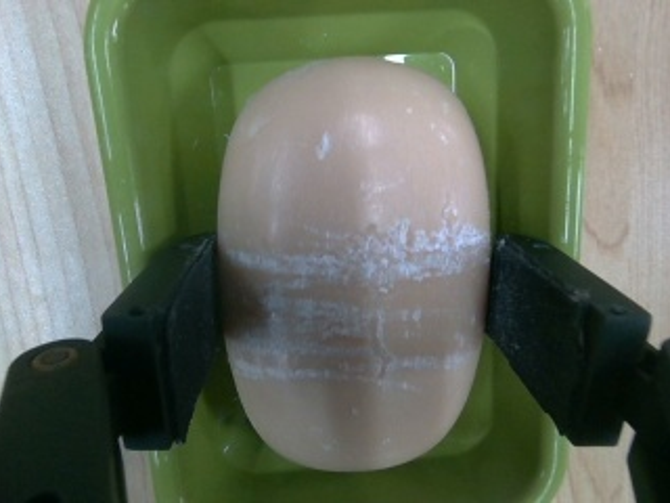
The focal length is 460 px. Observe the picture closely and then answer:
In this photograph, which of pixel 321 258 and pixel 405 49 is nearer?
pixel 321 258

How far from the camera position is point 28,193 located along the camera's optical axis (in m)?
0.115

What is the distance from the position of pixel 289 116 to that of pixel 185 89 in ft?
0.115

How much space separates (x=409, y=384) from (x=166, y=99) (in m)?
0.072

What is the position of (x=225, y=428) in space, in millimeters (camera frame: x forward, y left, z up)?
(106, 26, -41)

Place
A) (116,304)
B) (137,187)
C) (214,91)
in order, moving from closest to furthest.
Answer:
(116,304) < (137,187) < (214,91)

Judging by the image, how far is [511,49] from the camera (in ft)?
0.292

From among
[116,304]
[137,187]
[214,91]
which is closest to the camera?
[116,304]

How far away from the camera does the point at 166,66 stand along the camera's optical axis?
3.53 inches

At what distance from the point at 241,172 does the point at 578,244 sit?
2.52 inches

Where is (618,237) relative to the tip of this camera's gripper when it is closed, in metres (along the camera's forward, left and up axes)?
(0.015, -0.072, 0.010)

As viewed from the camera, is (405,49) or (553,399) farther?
(405,49)

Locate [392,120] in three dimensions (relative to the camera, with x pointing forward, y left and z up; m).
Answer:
(0.072, -0.009, 0.021)

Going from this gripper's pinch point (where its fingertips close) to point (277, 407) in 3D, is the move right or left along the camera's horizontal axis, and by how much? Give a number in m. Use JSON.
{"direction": "left", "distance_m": 0.018}

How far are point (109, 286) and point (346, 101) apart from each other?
85 millimetres

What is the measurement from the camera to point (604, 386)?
0.065 m

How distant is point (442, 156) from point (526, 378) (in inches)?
1.60

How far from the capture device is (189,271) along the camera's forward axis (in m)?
0.071

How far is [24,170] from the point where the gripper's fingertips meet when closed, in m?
0.091

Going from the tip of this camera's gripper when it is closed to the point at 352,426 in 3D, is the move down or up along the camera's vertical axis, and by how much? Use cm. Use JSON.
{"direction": "down", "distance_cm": 2.4}

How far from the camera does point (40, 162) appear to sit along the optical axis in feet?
0.374

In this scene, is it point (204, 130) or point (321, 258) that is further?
point (204, 130)

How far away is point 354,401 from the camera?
0.079 meters

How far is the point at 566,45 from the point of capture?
0.080 meters

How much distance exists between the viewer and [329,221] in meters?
0.072

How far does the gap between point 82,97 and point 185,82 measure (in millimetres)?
36

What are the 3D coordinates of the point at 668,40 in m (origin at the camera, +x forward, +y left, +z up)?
(0.118, -0.086, 0.054)
